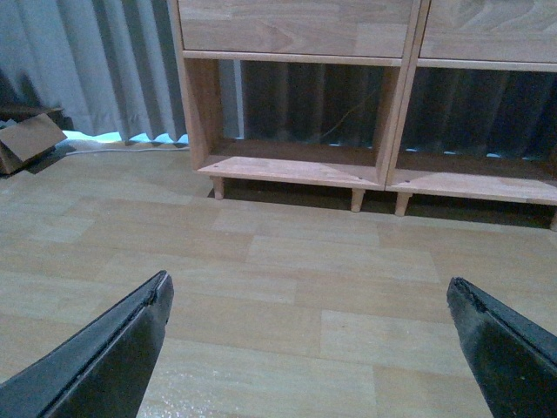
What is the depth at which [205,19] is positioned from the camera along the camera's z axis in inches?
34.52

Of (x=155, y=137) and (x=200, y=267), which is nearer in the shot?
(x=200, y=267)

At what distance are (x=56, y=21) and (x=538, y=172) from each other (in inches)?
74.78

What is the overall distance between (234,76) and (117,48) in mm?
510

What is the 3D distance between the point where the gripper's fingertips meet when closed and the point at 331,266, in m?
0.809

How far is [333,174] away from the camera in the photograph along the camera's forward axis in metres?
1.162

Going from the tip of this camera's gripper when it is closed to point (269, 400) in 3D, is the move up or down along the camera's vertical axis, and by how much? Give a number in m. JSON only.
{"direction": "down", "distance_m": 0.303}

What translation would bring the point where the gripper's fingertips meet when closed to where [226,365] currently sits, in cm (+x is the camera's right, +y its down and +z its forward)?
(-10.6, 26.6, 55.2)

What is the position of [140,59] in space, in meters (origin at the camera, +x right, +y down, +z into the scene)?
(-0.566, -0.630, 1.416)

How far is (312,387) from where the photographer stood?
0.618 meters

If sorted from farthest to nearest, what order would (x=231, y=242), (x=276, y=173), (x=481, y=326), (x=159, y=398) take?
(x=276, y=173)
(x=231, y=242)
(x=159, y=398)
(x=481, y=326)

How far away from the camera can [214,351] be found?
2.223ft

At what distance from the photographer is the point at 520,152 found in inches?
52.57

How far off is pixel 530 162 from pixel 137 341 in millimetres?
1520

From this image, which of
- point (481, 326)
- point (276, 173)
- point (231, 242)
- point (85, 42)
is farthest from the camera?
point (85, 42)

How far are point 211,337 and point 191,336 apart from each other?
0.043m

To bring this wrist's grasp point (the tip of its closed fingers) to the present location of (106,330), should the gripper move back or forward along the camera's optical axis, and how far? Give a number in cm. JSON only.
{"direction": "back", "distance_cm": 2.8}

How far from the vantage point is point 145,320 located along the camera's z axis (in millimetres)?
83

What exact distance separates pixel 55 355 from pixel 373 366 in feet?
2.233

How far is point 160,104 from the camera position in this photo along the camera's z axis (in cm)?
151.4

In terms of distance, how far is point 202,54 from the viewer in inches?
36.52

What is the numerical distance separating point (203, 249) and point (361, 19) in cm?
69.7

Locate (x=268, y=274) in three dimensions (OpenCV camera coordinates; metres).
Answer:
(-0.024, 0.153, 0.861)

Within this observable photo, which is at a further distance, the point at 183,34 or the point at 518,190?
the point at 518,190

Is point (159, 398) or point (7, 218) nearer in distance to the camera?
point (159, 398)

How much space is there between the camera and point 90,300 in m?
0.783

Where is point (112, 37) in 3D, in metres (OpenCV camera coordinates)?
(-0.669, -0.707, 1.388)
